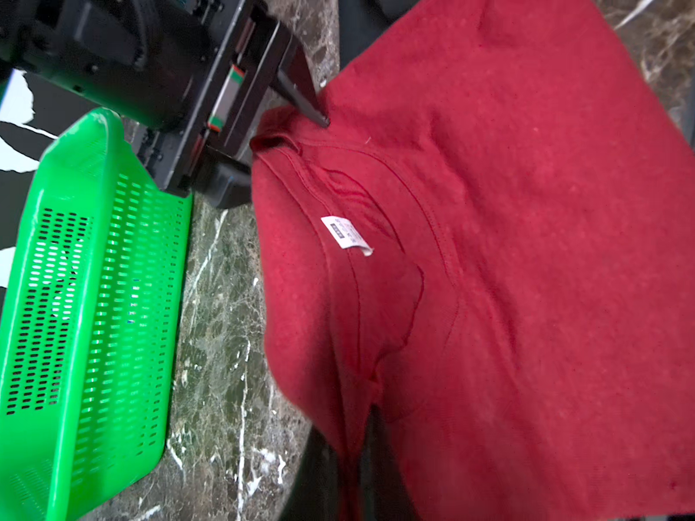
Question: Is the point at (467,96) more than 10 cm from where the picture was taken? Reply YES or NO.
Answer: YES

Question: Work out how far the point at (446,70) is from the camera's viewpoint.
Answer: about 18.1 cm

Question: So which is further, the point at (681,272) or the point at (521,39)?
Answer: the point at (521,39)

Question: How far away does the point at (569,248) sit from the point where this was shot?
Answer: about 14.0 cm

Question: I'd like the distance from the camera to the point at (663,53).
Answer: about 13.5 cm

